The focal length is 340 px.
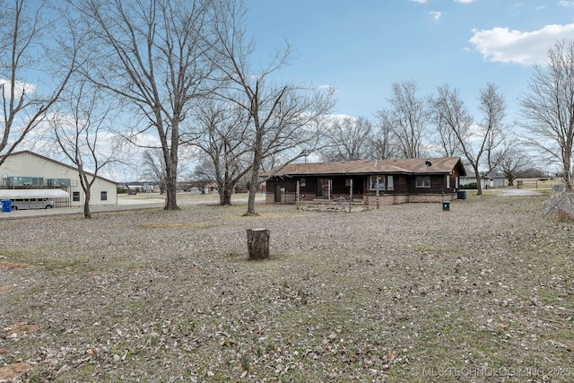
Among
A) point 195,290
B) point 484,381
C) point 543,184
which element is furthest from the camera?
point 543,184

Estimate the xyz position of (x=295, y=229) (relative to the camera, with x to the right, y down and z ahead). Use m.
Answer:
(0.36, 1.57, 14.20)

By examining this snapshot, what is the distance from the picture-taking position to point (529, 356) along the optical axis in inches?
147

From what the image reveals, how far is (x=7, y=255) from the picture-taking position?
32.1ft

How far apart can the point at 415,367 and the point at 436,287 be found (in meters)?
2.78

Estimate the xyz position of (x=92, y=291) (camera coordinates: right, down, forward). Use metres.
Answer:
(-3.66, 1.89, 6.41)

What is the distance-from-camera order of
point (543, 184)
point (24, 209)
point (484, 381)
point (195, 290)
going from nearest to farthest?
point (484, 381)
point (195, 290)
point (24, 209)
point (543, 184)

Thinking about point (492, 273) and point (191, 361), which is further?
point (492, 273)

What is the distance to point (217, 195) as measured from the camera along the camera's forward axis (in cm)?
6162

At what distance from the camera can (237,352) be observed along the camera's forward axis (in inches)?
161

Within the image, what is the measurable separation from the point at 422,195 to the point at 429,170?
2311mm

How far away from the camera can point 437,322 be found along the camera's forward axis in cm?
467

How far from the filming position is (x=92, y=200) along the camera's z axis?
126ft

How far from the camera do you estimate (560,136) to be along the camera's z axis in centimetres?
2911

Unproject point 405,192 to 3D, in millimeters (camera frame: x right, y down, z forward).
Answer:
(10677, 81, 30562)

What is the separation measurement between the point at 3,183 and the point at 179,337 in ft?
123

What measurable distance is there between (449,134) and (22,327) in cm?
4509

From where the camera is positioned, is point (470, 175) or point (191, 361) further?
point (470, 175)

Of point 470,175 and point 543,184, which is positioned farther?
point 470,175

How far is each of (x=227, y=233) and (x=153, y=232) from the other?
3.26 meters

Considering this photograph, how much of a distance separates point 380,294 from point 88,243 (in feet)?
33.5

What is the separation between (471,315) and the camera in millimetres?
4859

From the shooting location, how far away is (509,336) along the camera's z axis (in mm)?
4176
